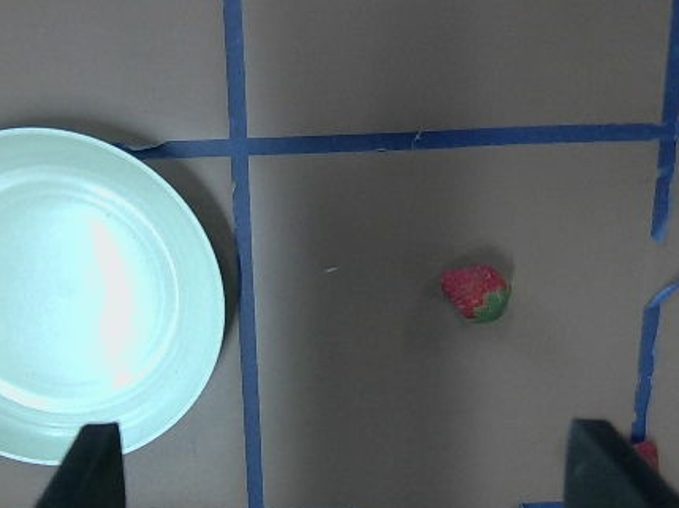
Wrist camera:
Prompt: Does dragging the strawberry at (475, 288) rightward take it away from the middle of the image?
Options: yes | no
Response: yes

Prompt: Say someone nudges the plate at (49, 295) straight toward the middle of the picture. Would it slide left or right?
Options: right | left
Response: right

